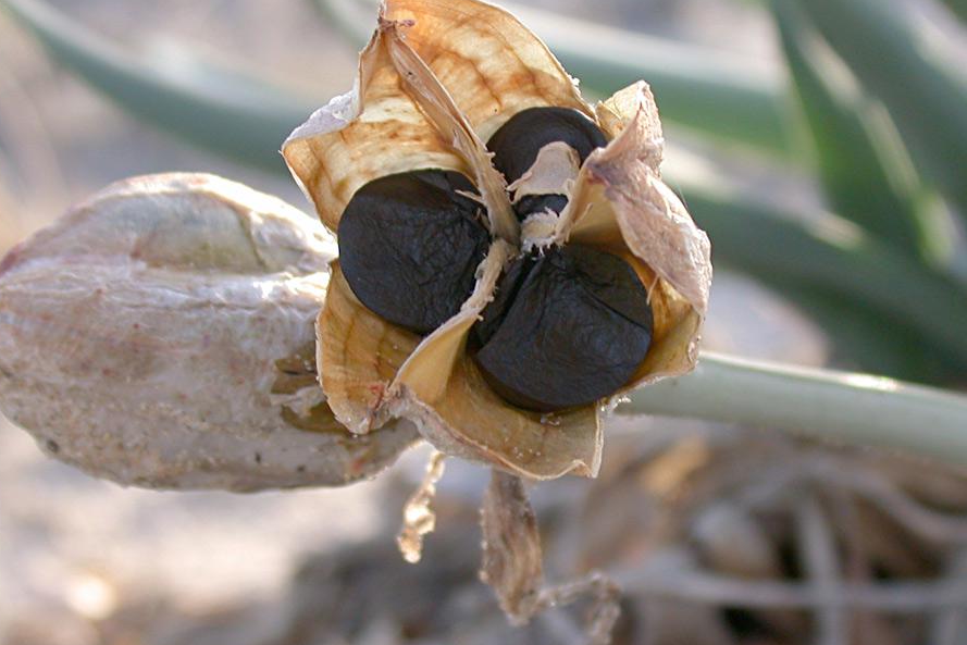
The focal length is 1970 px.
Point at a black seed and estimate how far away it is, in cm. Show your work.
Location: (563, 330)
Opposite edges: (487, 380), (640, 282)
Apparent size = √((640 − 487)² + (380 − 282)²) = 182 px
True size ≈ 1.1 cm
Distance = focal length × true size ÷ apparent size = 1970 × 1.1 ÷ 182 = 11.9 cm
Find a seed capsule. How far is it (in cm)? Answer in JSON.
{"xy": [531, 210], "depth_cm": 12.9}
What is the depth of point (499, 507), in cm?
13.5
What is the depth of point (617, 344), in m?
0.123
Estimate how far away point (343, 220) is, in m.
0.128
